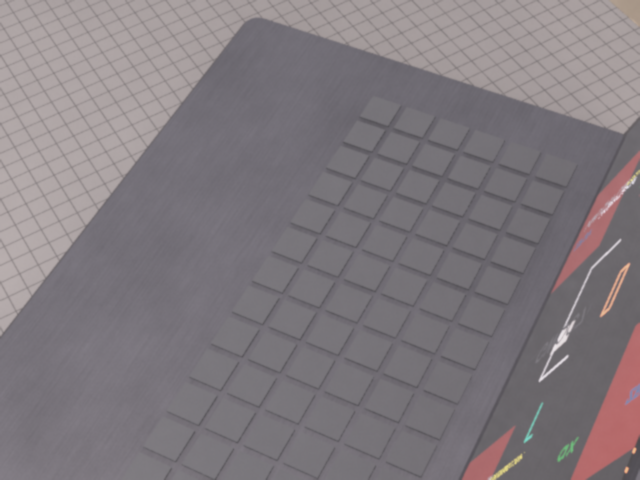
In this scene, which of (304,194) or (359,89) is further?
(359,89)

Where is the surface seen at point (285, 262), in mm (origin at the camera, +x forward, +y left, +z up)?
(577, 16, -10)

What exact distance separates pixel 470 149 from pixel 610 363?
0.804ft

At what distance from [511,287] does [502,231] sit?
0.109 ft

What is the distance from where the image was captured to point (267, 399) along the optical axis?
0.533 meters

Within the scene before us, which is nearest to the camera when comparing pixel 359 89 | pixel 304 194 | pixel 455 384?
pixel 455 384

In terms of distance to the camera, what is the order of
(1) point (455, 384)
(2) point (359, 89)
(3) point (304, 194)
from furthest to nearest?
(2) point (359, 89) → (3) point (304, 194) → (1) point (455, 384)

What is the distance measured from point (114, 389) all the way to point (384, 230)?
146mm

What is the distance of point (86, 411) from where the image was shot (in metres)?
0.534

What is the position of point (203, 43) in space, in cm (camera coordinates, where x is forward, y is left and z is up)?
(68.8, 6.5, 10.9)

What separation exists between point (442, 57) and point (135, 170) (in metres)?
0.180

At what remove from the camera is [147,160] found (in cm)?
62.1

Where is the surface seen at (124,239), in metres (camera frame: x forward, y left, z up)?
(0.590, 0.093, 0.000)

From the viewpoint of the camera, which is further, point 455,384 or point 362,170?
point 362,170

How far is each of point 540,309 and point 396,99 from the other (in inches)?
5.75

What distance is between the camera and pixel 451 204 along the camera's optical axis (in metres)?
0.593

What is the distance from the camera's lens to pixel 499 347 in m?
0.544

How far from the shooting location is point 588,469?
341mm

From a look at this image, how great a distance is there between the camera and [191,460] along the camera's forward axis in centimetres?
51.6

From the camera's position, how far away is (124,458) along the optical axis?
0.519 m

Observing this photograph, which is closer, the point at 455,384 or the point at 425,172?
the point at 455,384

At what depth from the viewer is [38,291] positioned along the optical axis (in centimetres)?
57.4

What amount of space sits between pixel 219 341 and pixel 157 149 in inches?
4.83
